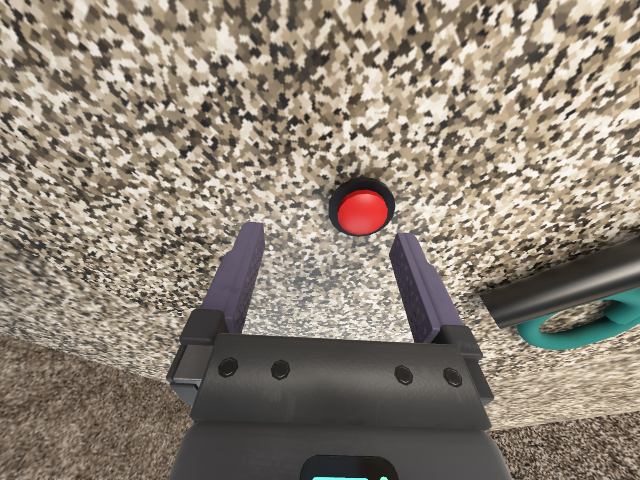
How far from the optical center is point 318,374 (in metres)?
0.06

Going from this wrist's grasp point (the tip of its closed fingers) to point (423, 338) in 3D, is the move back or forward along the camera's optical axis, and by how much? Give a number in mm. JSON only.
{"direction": "back", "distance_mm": 39}

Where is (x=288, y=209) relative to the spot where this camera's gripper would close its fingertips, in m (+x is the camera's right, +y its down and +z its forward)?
(-0.027, -0.021, 0.041)

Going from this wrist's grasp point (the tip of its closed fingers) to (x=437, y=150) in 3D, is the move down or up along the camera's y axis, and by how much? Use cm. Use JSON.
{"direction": "up", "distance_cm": 5.2}

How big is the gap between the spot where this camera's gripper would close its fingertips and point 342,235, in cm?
5.7

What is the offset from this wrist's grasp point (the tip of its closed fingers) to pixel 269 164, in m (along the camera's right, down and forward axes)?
(-0.036, -0.046, 0.019)

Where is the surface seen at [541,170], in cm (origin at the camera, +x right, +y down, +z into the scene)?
(13.8, -4.3, 15.0)

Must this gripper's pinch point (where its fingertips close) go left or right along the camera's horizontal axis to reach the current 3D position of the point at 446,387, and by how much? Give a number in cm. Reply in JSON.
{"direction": "right", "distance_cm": 2.7}

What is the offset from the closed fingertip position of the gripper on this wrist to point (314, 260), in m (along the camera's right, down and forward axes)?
(-0.010, 0.018, 0.074)

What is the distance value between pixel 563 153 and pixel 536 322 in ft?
0.55

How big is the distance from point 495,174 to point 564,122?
38mm

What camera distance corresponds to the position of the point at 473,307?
0.25 metres

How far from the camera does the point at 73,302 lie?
24.9 centimetres

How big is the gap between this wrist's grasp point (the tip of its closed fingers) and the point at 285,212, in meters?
0.06

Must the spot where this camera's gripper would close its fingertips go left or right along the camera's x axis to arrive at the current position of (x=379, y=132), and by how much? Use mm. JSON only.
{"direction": "right", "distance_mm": 29}

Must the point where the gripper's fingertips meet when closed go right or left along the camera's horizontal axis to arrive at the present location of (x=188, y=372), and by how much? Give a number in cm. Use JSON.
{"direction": "left", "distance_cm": 4.1}

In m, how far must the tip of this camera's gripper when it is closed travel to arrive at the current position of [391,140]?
0.07

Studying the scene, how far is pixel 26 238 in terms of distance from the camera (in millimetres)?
192

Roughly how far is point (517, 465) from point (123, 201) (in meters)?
1.68

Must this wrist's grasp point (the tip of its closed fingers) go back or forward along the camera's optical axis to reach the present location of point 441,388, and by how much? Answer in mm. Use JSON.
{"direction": "back", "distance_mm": 70}
